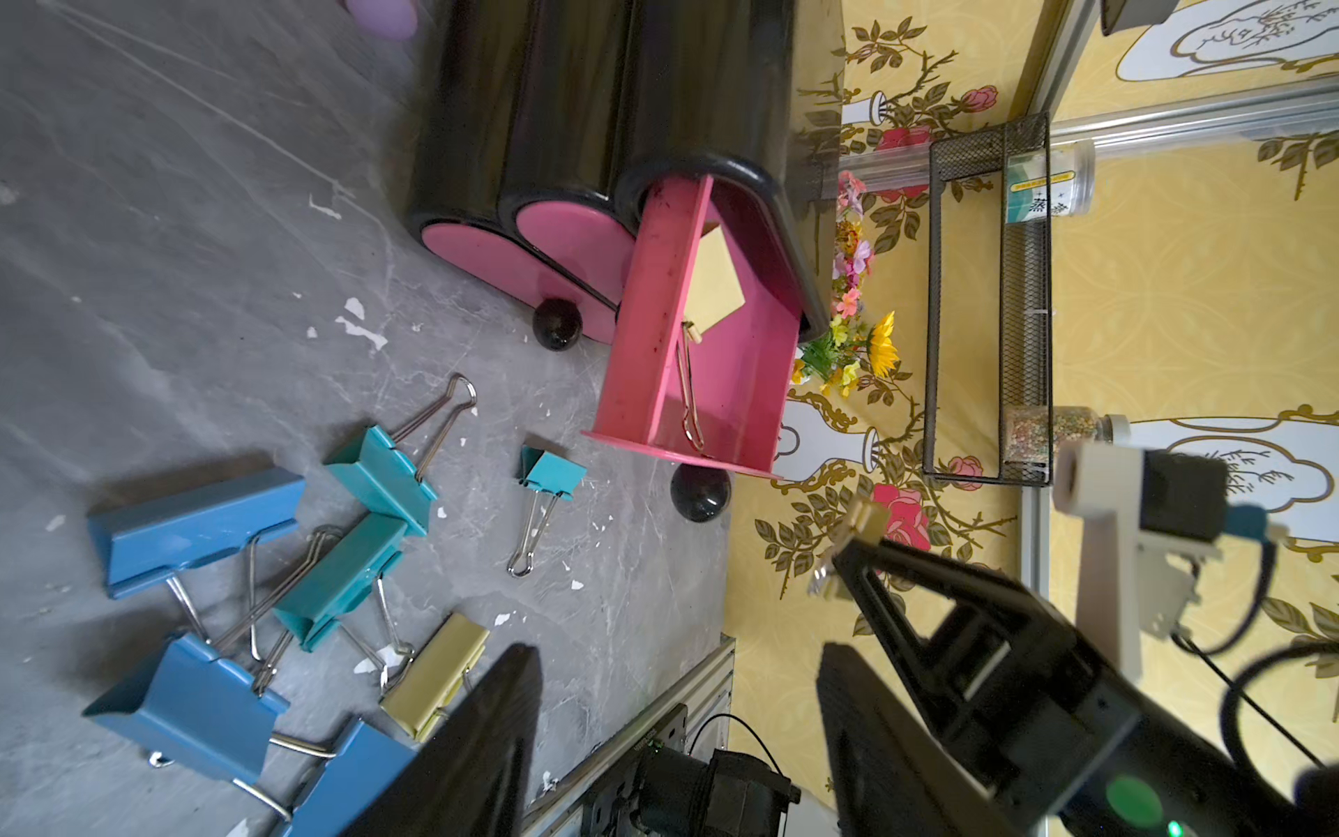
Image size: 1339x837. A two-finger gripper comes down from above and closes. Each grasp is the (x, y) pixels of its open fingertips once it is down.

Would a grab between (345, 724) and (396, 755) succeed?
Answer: No

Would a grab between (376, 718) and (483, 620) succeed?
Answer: No

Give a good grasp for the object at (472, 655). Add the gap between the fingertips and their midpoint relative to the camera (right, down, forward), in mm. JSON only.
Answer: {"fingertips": [[391, 642], [473, 681]], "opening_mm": 67, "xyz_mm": [-127, 129, 250]}

